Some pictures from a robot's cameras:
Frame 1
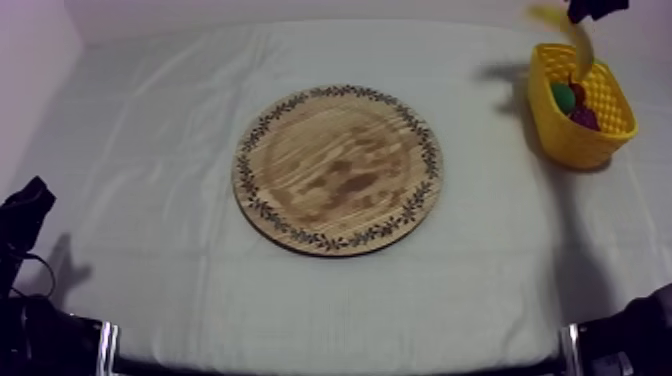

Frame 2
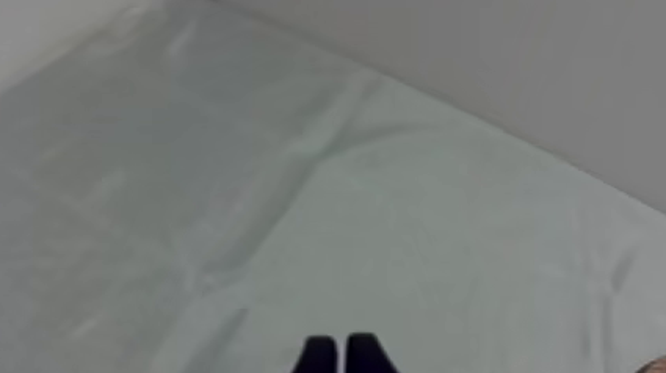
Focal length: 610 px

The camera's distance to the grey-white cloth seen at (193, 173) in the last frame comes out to 18.1 inches.
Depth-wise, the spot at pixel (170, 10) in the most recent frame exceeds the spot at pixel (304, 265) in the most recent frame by 9.9 inches.
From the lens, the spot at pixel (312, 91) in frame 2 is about 23.9 inches away.
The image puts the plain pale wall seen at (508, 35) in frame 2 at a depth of 24.5 inches.
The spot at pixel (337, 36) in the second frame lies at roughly 26.8 inches from the camera.
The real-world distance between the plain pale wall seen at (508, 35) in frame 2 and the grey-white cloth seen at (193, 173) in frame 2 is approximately 14.6 inches.
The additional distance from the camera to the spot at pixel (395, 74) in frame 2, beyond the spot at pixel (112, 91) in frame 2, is 6.4 inches.
